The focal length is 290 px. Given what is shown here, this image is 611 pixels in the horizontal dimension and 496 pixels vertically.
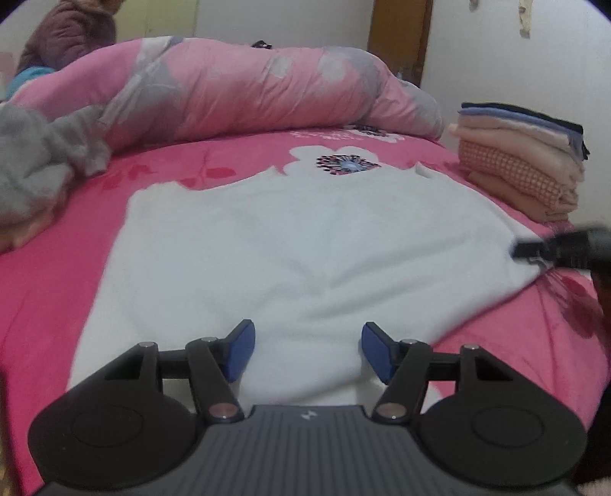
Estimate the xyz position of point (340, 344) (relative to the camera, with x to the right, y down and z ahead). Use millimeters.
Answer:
(18, 47, 155)

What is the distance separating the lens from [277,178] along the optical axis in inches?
14.49

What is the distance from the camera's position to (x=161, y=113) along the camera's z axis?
0.444 meters

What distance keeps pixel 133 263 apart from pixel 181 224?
0.073 meters

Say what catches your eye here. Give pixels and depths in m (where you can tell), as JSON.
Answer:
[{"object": "pink bed sheet", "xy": [50, 286]}, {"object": "person", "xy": [68, 34]}, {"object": "white garment", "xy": [305, 248], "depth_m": 0.231}]

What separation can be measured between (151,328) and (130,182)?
1.053 feet

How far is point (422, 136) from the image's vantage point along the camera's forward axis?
0.966 metres

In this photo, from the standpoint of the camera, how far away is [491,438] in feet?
0.140

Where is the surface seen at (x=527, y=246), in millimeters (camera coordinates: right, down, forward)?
(232, -16, 234)

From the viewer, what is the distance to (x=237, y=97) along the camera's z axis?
516 mm

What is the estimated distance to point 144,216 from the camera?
235 mm

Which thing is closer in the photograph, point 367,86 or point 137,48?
point 137,48

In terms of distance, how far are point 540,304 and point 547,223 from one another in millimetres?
385

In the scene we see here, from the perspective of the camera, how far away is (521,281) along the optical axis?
0.225 metres

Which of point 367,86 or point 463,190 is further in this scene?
point 367,86

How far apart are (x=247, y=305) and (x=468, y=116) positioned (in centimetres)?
63.8

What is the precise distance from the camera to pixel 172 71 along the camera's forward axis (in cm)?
41.8

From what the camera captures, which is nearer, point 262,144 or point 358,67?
point 262,144
